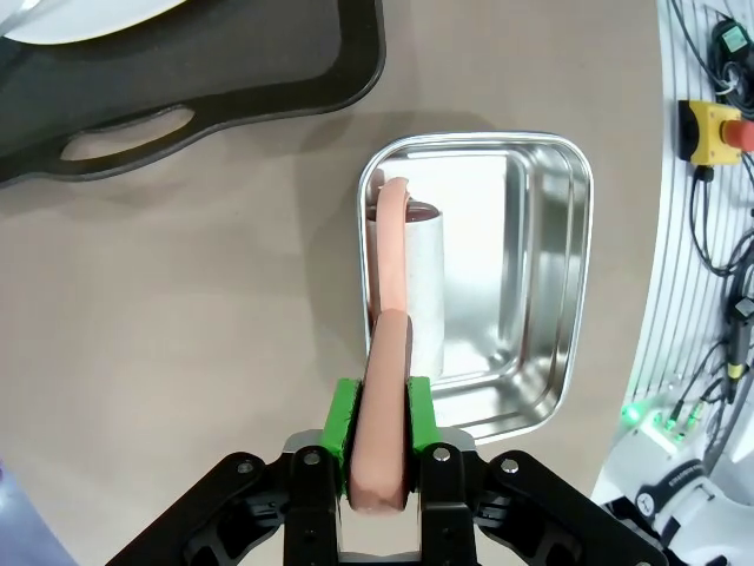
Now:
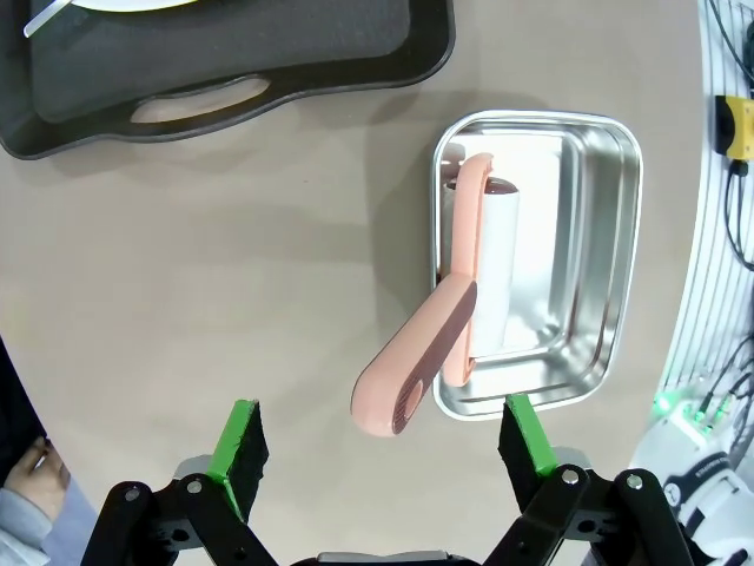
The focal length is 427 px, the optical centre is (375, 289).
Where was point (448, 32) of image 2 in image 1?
[378, 51]
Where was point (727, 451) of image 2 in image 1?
[701, 457]
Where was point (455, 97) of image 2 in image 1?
[390, 118]
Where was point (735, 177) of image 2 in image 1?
[700, 183]
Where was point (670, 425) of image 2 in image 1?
[641, 434]
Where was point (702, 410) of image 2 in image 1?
[673, 419]
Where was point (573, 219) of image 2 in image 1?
[521, 241]
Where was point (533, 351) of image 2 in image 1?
[483, 379]
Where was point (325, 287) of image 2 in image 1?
[263, 321]
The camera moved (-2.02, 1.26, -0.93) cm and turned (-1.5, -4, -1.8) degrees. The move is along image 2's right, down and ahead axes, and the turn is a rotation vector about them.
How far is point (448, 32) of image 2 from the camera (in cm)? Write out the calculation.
Same point in image 1: (378, 51)
Lens distortion: too large to triangulate
Depth by eye ≈ 19.4 cm
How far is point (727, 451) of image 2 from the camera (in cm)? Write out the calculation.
Same point in image 1: (701, 457)
Lens distortion: too large to triangulate
Depth by eye ≈ 47.8 cm
